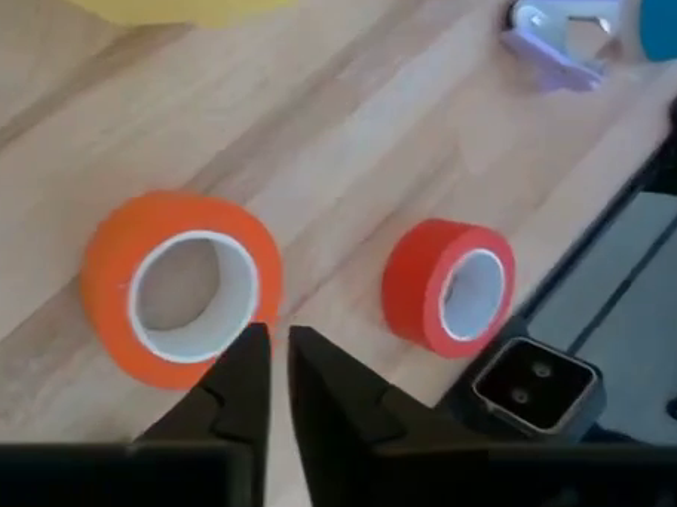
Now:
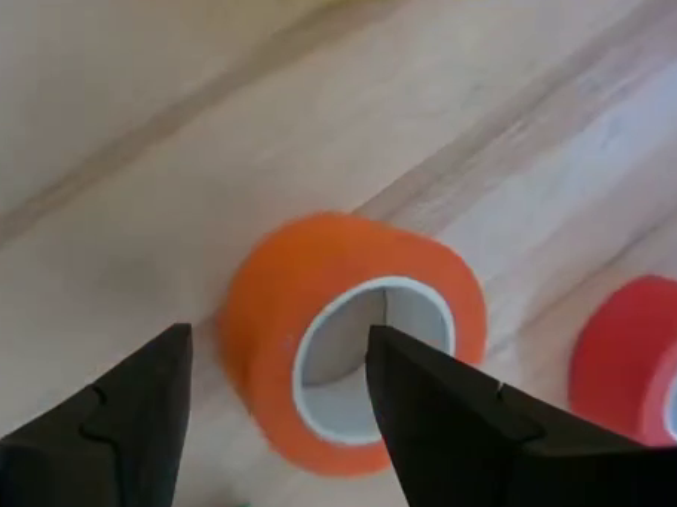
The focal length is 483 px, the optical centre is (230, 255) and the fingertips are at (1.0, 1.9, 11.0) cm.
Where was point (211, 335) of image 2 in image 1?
[76, 297]
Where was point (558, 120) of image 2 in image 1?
[331, 107]
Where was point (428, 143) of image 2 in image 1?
[229, 131]
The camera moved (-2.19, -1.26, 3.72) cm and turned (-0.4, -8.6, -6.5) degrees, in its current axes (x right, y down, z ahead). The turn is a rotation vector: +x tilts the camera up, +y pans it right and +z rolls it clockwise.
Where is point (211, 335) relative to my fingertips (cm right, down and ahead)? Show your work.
Match in image 1: (76, 297)
Lens distortion: small
With the camera's turn undone = (76, 297) rotated by (0.4, 8.6, 6.5) degrees = (149, 279)
Disparity in x = 149 - 211 = -62 px
Pixels from centre = 149 - 230 = -81 px
Depth = (focal length * move right - pixels from centre * move ahead) / disparity = (483 * (-2.19) - (-81) * 3.72) / (-62) = (-1057.77 - (-301.32)) / (-62) = -756.45 / (-62) = 12.2 cm
Right of the camera = (x - centre x) * depth / focal length = (211 - 230) * 12.2 / 483 = -0.5 cm
Down from the camera = (y - centre y) * depth / focal length = (335 - 255) * 12.2 / 483 = 2.0 cm
Offset = (right, down, depth) - fingertips = (-0.5, 2.0, 12.2) - (1.0, 1.9, 11.0) = (-1.5, 0.1, 1.2) cm
Between the fingers? maybe
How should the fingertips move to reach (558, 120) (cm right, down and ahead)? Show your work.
Match in image 1: (331, 107)
Lens distortion: small
With the camera's turn undone = (331, 107) rotated by (0.4, 8.6, 6.5) degrees = (427, 113)
Disparity in x = 427 - 558 = -131 px
Pixels from centre = 427 - 230 = 197 px
Depth = (focal length * move right - pixels from centre * move ahead) / disparity = (483 * (-2.19) - 197 * 3.72) / (-131) = (-1057.77 - 732.84) / (-131) = -1790.61 / (-131) = 13.7 cm
Right of the camera = (x - centre x) * depth / focal length = (558 - 230) * 13.7 / 483 = 9.3 cm
Down from the camera = (y - centre y) * depth / focal length = (120 - 255) * 13.7 / 483 = -3.8 cm
Offset = (right, down, depth) - fingertips = (9.3, -3.8, 13.7) - (1.0, 1.9, 11.0) = (8.3, -5.7, 2.7) cm
Between the fingers? no
